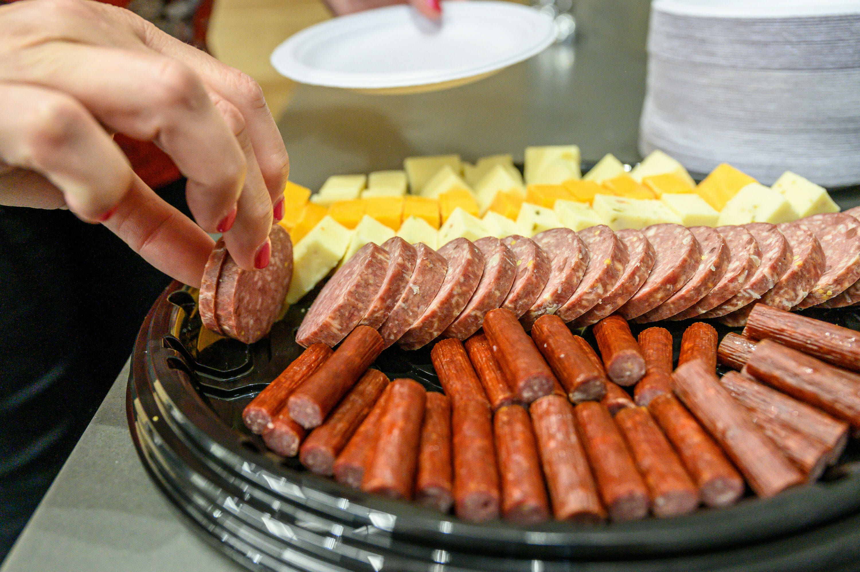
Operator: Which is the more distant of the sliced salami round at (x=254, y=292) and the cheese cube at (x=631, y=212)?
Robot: the cheese cube
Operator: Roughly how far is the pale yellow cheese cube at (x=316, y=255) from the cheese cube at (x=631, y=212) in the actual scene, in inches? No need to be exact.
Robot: 5 inches
